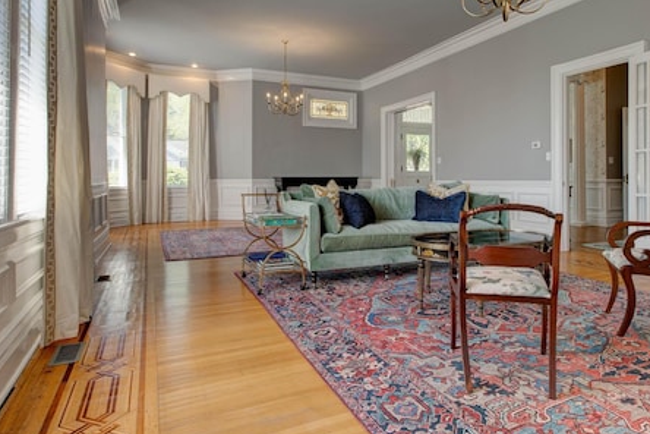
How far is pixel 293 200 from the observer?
4044mm

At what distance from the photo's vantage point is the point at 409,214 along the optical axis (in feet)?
14.6

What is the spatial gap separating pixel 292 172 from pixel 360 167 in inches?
62.6

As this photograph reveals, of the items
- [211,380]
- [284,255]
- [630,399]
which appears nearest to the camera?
[630,399]

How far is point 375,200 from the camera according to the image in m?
4.39

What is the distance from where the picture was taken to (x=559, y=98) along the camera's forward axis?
453cm

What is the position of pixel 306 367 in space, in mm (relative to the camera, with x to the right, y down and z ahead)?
(-77, 731, 2150)

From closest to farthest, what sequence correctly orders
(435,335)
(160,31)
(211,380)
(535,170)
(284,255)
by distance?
1. (211,380)
2. (435,335)
3. (284,255)
4. (535,170)
5. (160,31)

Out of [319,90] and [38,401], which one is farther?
[319,90]

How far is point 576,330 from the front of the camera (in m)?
2.41

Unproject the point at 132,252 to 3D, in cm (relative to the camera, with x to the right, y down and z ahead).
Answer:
(-229, 40, 538)

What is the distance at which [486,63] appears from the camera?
5.59 meters

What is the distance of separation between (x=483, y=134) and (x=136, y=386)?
526 centimetres

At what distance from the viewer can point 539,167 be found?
4.86m

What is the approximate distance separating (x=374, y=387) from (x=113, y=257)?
4.17 metres

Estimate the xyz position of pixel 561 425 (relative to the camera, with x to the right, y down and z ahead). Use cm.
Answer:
(88, 77, 153)

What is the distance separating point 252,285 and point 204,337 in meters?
1.13

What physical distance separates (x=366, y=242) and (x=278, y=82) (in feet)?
19.7

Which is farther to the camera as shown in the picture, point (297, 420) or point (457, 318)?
point (457, 318)

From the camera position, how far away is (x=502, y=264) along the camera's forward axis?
179 cm

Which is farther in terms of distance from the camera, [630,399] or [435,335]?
[435,335]

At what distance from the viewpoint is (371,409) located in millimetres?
1727

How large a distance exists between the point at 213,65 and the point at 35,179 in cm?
631
